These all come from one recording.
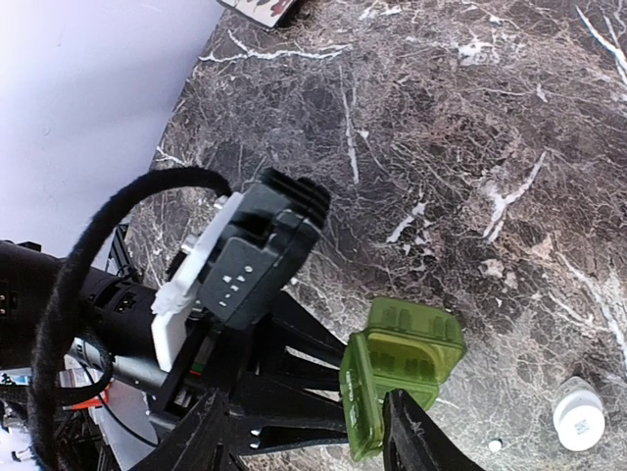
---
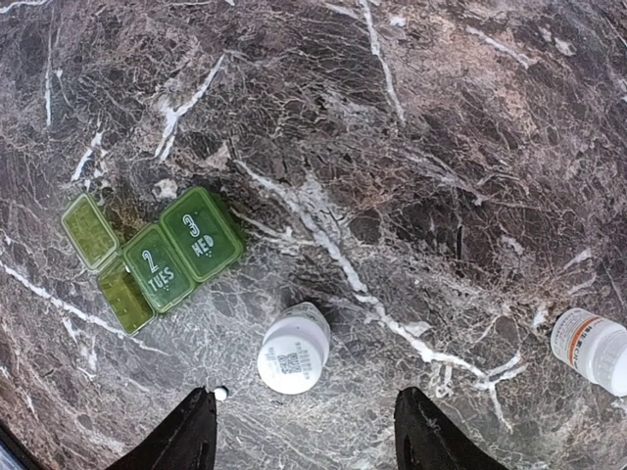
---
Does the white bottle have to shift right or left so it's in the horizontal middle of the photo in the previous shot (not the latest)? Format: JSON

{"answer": "left"}

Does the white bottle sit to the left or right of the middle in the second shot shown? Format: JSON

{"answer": "right"}

